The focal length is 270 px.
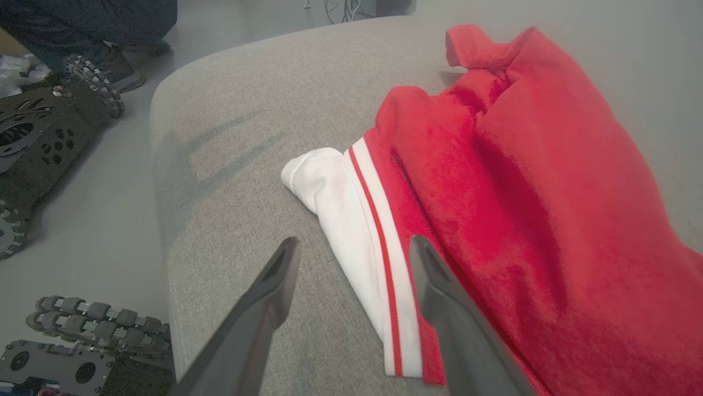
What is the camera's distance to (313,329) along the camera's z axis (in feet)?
0.54

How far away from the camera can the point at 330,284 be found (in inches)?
6.99

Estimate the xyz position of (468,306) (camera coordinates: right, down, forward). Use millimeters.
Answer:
(32, 23, 74)

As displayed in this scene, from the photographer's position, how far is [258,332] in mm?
69

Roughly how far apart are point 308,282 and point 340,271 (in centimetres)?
2.2

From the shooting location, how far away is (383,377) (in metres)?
0.14

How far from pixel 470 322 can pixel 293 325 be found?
0.406 feet

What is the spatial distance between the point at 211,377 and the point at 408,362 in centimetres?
11.3

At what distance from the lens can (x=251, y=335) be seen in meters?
0.07

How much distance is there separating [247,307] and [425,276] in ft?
0.17

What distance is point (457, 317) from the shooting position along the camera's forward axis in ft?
0.23

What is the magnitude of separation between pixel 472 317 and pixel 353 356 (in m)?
0.10

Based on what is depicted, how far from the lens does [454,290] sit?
7.9 centimetres

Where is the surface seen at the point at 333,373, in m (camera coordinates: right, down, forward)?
(-0.010, 0.083, 0.148)

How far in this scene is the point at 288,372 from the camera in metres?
0.15

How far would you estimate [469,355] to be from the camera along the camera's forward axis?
0.206 feet

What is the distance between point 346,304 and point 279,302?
94mm

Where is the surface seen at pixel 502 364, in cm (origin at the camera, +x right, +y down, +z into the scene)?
(3.3, 3.2, 5.9)
